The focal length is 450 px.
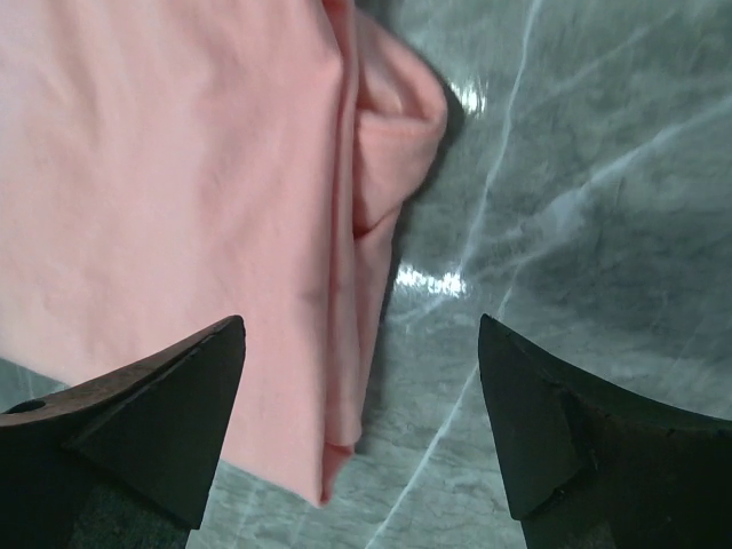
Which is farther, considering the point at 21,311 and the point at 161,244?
the point at 21,311

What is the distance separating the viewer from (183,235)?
19.8cm

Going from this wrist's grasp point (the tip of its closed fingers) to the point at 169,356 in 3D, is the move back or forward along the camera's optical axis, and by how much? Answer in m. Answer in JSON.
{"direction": "back", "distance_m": 0.043}

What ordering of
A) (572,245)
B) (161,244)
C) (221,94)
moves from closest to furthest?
(572,245) < (221,94) < (161,244)

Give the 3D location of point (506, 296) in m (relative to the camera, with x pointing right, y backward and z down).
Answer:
(0.049, -0.169, 0.009)

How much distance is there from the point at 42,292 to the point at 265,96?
0.576ft

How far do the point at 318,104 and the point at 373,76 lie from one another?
0.83 inches

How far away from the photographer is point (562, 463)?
8.1cm

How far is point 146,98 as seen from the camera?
18.8cm

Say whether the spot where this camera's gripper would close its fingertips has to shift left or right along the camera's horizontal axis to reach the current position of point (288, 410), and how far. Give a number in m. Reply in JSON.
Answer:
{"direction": "left", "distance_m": 0.031}

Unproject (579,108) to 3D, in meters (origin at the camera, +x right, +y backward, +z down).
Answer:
(0.064, -0.140, -0.051)

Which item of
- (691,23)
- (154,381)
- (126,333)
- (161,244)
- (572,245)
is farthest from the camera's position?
(126,333)

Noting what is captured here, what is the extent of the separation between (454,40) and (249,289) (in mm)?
122

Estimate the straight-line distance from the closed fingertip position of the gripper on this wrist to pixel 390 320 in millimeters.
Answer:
46

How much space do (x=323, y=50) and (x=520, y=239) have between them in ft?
0.309

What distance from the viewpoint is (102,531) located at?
7.6 centimetres

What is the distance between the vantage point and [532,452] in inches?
3.80

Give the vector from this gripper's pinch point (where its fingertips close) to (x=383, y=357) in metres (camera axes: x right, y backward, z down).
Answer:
(0.009, -0.052, 0.020)

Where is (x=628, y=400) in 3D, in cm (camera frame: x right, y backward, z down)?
(4.6, -8.1, 2.3)

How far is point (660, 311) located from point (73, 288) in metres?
0.269

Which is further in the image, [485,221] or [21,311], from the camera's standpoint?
[21,311]

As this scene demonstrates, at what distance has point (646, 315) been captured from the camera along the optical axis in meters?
0.151

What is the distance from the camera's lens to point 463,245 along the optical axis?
16.9 centimetres

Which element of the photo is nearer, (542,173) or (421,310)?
(542,173)

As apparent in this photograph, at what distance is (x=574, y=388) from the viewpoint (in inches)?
3.41

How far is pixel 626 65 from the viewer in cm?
13.1

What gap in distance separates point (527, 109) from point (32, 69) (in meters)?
0.217
